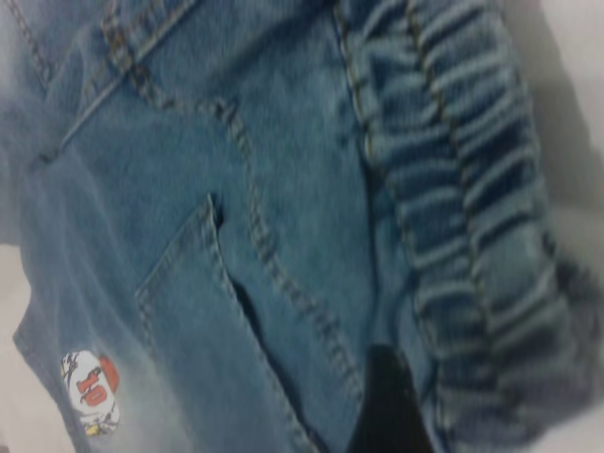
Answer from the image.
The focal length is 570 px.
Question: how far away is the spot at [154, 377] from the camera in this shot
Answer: 0.322 m.

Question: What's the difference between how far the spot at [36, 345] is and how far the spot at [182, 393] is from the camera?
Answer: 0.151 m.

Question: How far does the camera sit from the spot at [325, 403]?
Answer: 0.207 m.

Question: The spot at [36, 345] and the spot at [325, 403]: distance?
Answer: 0.327 m.

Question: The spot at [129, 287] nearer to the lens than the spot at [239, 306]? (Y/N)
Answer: N.

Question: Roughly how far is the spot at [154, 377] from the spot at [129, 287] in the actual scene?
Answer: 0.054 m.

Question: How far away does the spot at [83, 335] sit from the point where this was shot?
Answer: 0.371 m.

